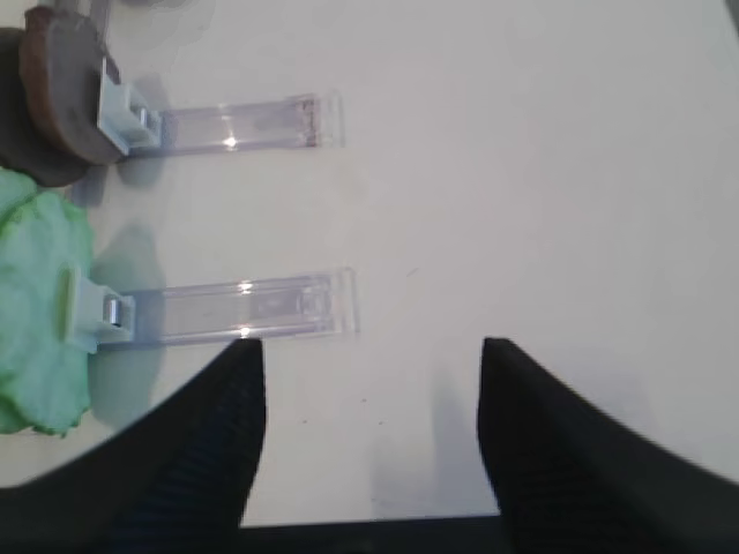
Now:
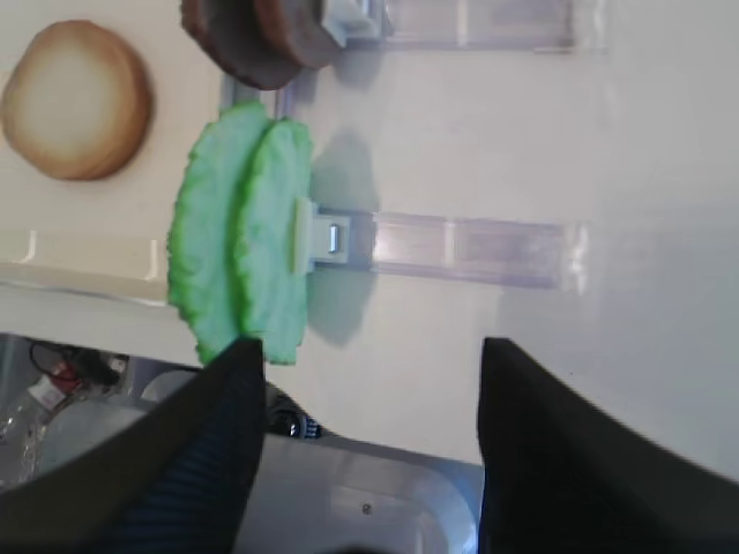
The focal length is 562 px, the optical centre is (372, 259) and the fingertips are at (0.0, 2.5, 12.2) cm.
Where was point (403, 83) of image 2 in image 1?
[183, 180]
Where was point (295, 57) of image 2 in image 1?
[68, 145]
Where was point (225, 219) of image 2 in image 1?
out of view
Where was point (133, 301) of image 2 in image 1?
out of view
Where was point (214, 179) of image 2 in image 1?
out of view
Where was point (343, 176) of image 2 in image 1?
[129, 263]
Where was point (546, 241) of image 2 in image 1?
[317, 291]
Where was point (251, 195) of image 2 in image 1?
[3, 237]
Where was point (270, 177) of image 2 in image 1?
[30, 230]
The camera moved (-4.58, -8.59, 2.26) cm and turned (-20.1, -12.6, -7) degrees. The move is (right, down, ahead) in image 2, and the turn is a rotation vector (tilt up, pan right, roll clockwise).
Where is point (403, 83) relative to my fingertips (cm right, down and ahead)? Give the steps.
In image 1: (183, 180)
Lens distortion: small
With the camera's turn undone = (183, 180) rotated by (20.1, 12.6, 7) degrees = (324, -49)
Shift in y = -49 − 83 = -132 px
Pixels from centre = -49 − 259 = -308 px
Depth = (focal length × move down − pixels from centre × move ahead) ÷ shift = (562 × (-8.59) − (-308) × 2.26) ÷ (-132) = (-4827.58 − (-696.08)) ÷ (-132) = -4131.5 ÷ (-132) = 31.3 cm
Right of the camera = (x − centre x) × depth ÷ focal length = (403 − 372) × 31.3 ÷ 562 = 1.7 cm
Down from the camera = (y − centre y) × depth ÷ focal length = (83 − 259) × 31.3 ÷ 562 = -9.8 cm
Offset = (right, down, depth) − fingertips = (1.7, -9.8, 31.3) − (0.0, 2.5, 12.2) = (1.7, -12.3, 19.1) cm
Between the fingers? no
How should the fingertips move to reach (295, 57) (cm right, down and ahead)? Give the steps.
In image 1: (68, 145)
Lens distortion: small
With the camera's turn undone = (68, 145) rotated by (20.1, 12.6, 7) degrees = (210, -97)
Shift in y = -97 − 57 = -154 px
Pixels from centre = -97 − 259 = -356 px
Depth = (focal length × move down − pixels from centre × move ahead) ÷ shift = (562 × (-8.59) − (-356) × 2.26) ÷ (-154) = (-4827.58 − (-804.56)) ÷ (-154) = -4023.02 ÷ (-154) = 26.1 cm
Right of the camera = (x − centre x) × depth ÷ focal length = (295 − 372) × 26.1 ÷ 562 = -3.6 cm
Down from the camera = (y − centre y) × depth ÷ focal length = (57 − 259) × 26.1 ÷ 562 = -9.4 cm
Offset = (right, down, depth) − fingertips = (-3.6, -9.4, 26.1) − (0.0, 2.5, 12.2) = (-3.6, -11.9, 13.9) cm
Between the fingers? no
